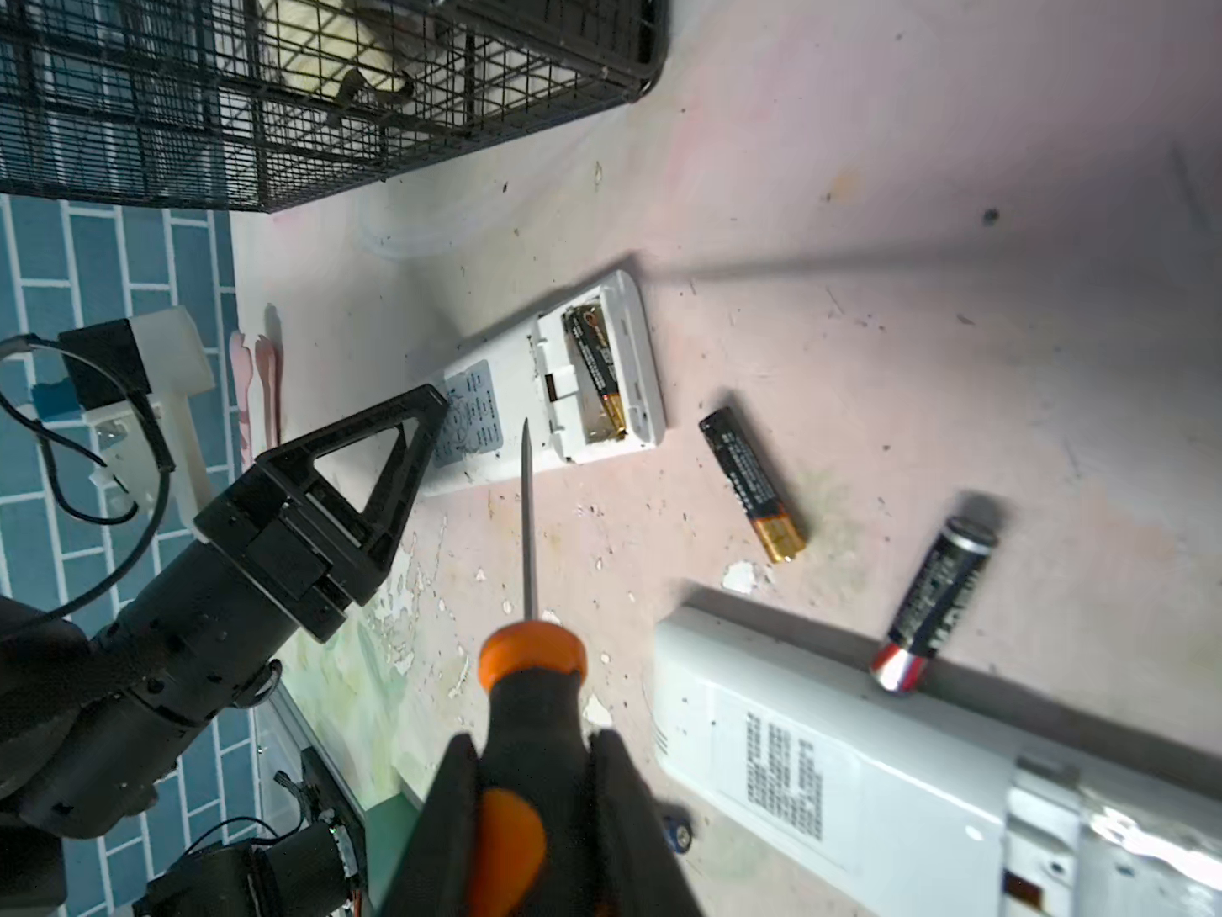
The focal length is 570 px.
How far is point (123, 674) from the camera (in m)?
0.18
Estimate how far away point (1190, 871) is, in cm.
10.1
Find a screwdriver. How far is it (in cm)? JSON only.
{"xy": [534, 872], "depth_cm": 6.2}
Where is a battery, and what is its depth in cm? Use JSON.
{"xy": [960, 550], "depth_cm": 12.4}
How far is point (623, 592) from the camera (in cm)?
21.5
